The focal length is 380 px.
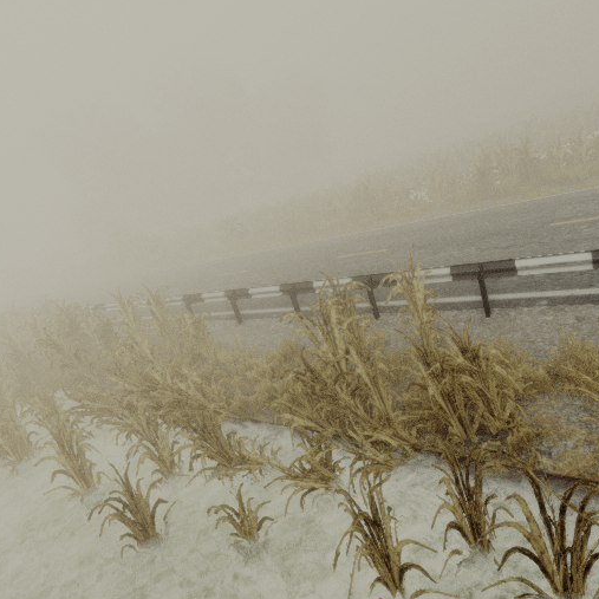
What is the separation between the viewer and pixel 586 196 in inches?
428

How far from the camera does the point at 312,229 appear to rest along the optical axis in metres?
20.2

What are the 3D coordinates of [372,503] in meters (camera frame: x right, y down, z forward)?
(0.59, 1.67, 3.35)

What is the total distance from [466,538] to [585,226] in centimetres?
791

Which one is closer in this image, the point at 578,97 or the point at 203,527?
the point at 203,527

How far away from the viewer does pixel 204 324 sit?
8.42 m

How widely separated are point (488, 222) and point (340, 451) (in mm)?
8710

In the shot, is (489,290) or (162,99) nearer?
(489,290)

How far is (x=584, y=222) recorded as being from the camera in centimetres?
899

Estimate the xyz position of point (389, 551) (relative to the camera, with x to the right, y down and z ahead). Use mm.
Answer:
(751, 2137, 3507)

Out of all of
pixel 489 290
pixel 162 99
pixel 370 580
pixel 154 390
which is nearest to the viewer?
pixel 370 580

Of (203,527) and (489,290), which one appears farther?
(489,290)

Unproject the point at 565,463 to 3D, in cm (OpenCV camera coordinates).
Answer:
(271, 166, 426)

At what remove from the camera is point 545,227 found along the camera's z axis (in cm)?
947

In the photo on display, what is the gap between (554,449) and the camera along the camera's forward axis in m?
4.38

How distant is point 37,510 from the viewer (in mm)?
6955

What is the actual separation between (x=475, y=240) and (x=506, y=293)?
130 inches

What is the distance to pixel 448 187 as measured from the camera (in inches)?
692

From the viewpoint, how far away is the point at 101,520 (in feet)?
20.8

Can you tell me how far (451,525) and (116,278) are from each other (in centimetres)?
2919

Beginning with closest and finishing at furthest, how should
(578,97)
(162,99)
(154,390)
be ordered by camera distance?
(154,390)
(162,99)
(578,97)
